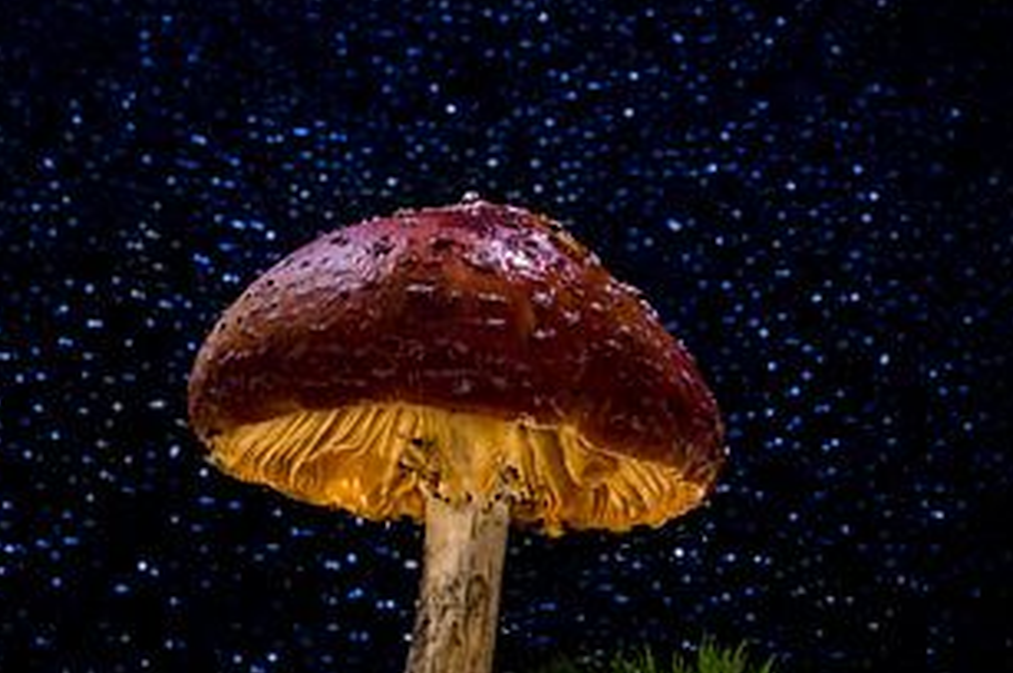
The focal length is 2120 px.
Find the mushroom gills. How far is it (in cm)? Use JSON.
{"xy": [430, 456], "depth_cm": 36.4}
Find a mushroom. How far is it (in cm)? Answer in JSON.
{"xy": [453, 427], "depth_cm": 36.0}
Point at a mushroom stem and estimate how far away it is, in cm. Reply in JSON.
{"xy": [447, 654], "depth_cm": 35.8}
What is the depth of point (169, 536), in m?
0.435
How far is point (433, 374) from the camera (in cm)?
32.2
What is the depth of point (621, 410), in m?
0.329
